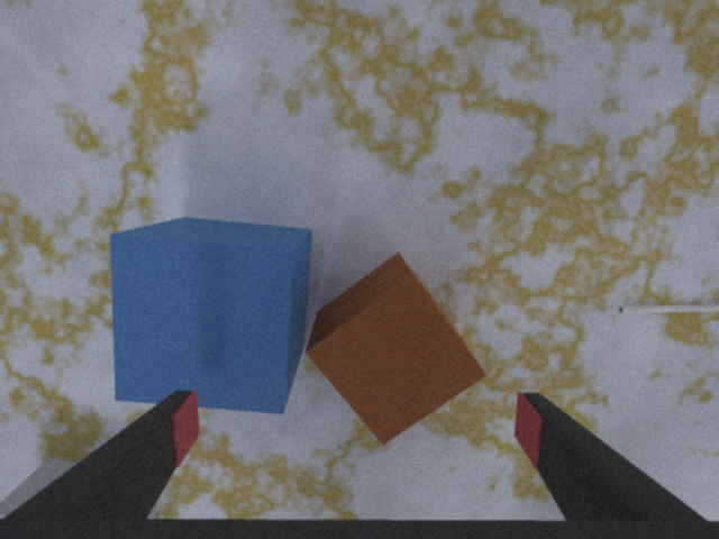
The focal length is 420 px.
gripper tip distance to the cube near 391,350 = 0.030m
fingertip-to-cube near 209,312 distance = 0.058m
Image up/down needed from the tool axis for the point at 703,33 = up
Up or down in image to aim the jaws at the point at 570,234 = up
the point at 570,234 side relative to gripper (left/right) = right
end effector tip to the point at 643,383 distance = 0.161m
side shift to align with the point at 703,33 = right 0.143m
